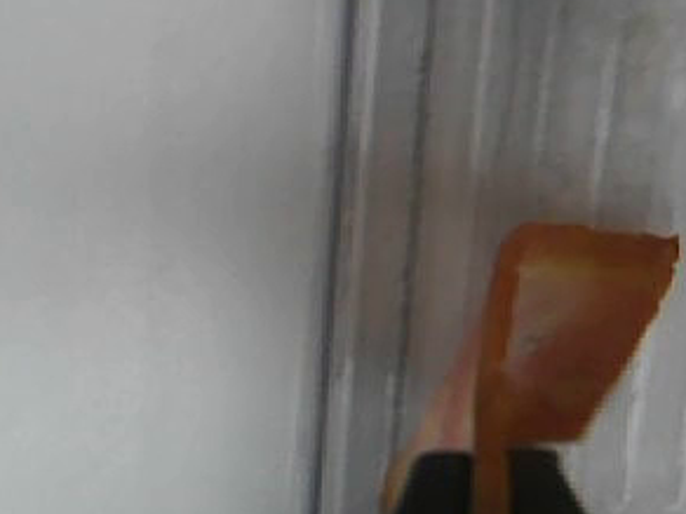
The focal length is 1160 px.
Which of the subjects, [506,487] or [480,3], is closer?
[506,487]

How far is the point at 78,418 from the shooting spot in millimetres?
209

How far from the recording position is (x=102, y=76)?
19.4 cm

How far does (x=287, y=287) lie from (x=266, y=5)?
4.8cm

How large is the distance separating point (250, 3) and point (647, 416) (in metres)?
0.10

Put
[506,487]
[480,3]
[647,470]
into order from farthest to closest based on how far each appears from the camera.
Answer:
[647,470], [480,3], [506,487]

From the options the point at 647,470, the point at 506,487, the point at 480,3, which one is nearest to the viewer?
the point at 506,487

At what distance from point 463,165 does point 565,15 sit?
3.1cm

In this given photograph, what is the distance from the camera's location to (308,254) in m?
0.20

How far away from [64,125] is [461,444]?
0.278 ft

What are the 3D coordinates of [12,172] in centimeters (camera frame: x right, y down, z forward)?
(-5.3, -1.4, 19.7)

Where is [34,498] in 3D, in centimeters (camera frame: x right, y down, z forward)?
(-5.3, 4.2, 21.3)

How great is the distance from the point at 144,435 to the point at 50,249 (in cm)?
3.7

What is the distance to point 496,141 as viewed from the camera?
19.9 centimetres

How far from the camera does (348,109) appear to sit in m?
0.20

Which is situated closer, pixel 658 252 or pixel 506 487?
pixel 506 487

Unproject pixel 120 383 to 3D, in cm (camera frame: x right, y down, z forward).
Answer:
(-3.8, 2.2, 20.8)

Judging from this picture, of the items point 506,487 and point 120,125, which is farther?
point 120,125

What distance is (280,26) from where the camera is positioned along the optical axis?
0.632ft

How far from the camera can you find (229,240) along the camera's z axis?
20.2 cm

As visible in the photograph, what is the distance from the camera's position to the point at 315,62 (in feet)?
0.64

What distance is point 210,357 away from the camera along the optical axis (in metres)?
0.21
